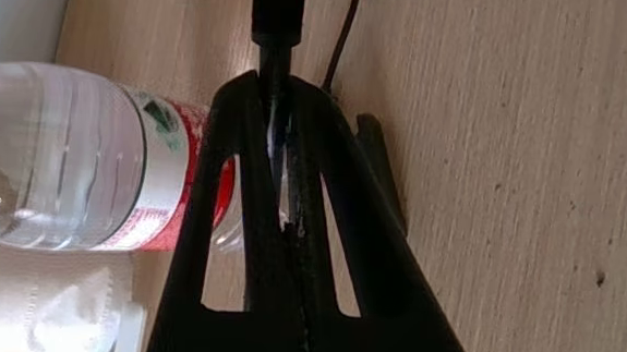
What's the z-distance of pixel <377, 79> from the camera?

0.35 meters

Pixel <573, 50> and pixel <495, 108>: distance?

0.04 meters

Has pixel <528, 264> got more than 0.2 meters of space between it and the camera? Reply YES or NO.

YES

Could you estimate how far pixel <424, 155> is from the camera?

0.33 meters

